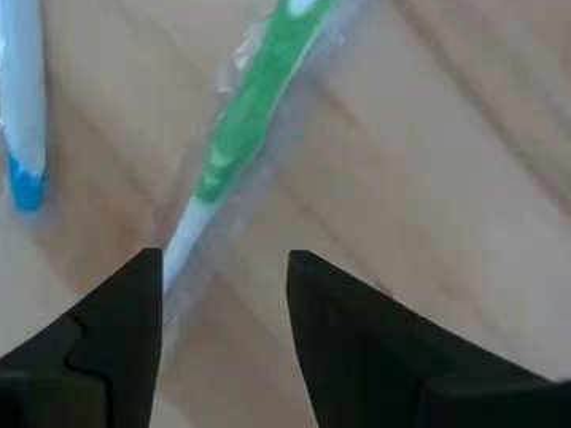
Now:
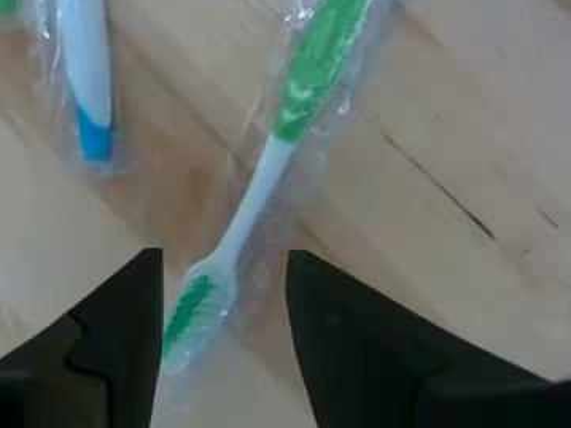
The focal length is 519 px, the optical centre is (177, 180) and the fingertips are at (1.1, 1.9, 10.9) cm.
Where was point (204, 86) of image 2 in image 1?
[135, 142]
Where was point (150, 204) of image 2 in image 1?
[77, 251]
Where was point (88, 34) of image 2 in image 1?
[25, 89]
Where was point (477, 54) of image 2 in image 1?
[387, 135]
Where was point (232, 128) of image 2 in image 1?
[158, 185]
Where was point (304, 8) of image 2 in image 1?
[227, 84]
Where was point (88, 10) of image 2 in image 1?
[26, 67]
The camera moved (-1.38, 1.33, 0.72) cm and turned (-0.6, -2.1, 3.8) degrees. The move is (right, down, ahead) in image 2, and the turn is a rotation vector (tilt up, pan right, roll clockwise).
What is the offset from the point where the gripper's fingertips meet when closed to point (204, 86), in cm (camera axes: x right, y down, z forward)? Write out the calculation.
In image 1: (135, 142)
Lens distortion: small
With the camera's turn undone = (135, 142) rotated by (0.6, 2.1, -3.8) degrees = (151, 139)
Parallax in x = 151 − 204 = -53 px
Pixels from centre = 151 − 177 = -26 px
Depth = (focal length × move right − pixels from centre × move ahead) / parallax = (519 × (-1.38) − (-26) × 0.72) / (-53) = (-716.22 − (-18.72)) / (-53) = -697.5 / (-53) = 13.2 cm
Right of the camera = (x − centre x) × depth / focal length = (204 − 177) × 13.2 / 519 = 0.7 cm
Down from the camera = (y − centre y) × depth / focal length = (86 − 180) × 13.2 / 519 = -2.4 cm
Offset = (right, down, depth) − fingertips = (0.7, -2.4, 13.2) − (1.1, 1.9, 10.9) = (-0.4, -4.3, 2.3) cm
Is that point where the fingertips would close? no
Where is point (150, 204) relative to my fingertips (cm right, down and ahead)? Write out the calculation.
In image 1: (77, 251)
Lens distortion: small
With the camera's turn undone = (77, 251) rotated by (0.6, 2.1, -3.8) degrees = (101, 251)
Parallax in x = 101 − 150 = -49 px
Pixels from centre = 101 − 177 = -76 px
Depth = (focal length × move right − pixels from centre × move ahead) / parallax = (519 × (-1.38) − (-76) × 0.72) / (-49) = (-716.22 − (-54.72)) / (-49) = -661.5 / (-49) = 13.5 cm
Right of the camera = (x − centre x) × depth / focal length = (150 − 177) × 13.5 / 519 = -0.7 cm
Down from the camera = (y − centre y) × depth / focal length = (204 − 180) × 13.5 / 519 = 0.6 cm
Offset = (right, down, depth) − fingertips = (-0.7, 0.6, 13.5) − (1.1, 1.9, 10.9) = (-1.8, -1.3, 2.6) cm
Is that point where the fingertips would close? no
